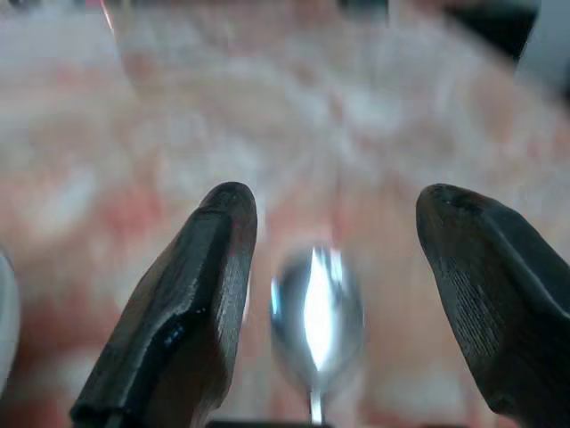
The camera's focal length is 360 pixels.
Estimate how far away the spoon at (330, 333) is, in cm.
15.2
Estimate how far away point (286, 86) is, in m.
0.33
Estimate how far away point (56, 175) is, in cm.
24.7
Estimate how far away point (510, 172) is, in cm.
23.3
